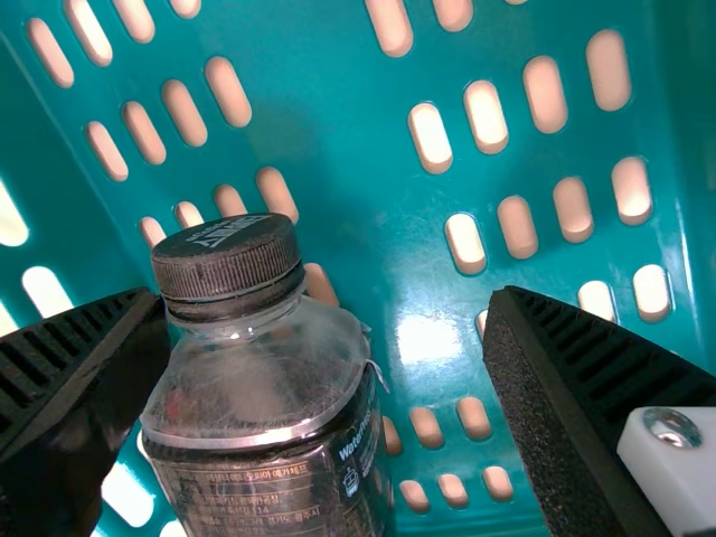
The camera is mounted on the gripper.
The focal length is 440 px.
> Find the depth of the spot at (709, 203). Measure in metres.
0.126 metres
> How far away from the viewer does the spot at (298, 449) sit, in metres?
0.101 metres
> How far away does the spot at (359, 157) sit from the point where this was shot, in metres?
0.145 metres
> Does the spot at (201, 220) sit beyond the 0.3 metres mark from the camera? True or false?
false
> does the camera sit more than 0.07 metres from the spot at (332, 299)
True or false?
true
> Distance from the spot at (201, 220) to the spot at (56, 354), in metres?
0.083 metres
